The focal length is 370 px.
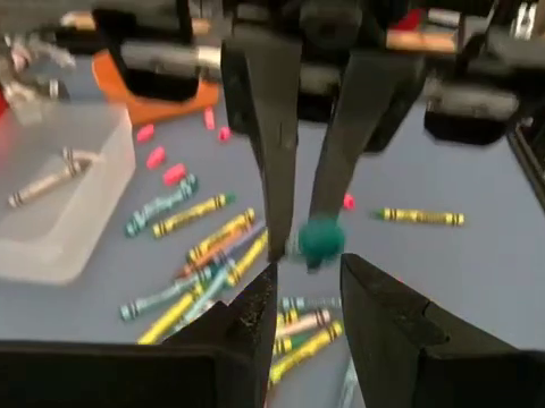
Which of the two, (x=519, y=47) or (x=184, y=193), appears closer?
(x=519, y=47)

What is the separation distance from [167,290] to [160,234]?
0.064 m

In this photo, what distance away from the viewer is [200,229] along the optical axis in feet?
1.164

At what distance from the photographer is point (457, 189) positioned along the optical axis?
0.399 m

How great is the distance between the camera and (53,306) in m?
0.296

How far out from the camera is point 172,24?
14.6 centimetres

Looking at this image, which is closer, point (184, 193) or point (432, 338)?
point (432, 338)

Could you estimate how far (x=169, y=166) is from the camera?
0.418m

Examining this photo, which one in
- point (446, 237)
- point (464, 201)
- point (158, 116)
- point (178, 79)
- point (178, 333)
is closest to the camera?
point (178, 333)

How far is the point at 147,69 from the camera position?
0.165m

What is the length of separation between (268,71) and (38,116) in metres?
0.369

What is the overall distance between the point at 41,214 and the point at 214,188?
0.175 m

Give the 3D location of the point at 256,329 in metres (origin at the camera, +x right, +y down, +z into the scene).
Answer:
(-0.003, 0.021, 0.061)

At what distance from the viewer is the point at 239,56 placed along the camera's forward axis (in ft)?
0.440

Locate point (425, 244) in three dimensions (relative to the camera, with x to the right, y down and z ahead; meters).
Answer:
(0.144, 0.038, 0.348)

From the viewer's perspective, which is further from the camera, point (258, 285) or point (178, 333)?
point (258, 285)

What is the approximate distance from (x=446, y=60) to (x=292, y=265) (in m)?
0.215

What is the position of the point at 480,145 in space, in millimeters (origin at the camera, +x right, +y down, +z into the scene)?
(99, -28, 176)

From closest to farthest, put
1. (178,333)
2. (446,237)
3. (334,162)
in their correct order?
(178,333) → (334,162) → (446,237)

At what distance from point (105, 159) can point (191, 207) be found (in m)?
0.093

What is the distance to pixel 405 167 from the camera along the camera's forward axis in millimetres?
422

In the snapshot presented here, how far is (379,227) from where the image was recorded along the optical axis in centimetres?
36.1

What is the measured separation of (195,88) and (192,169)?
0.235 meters
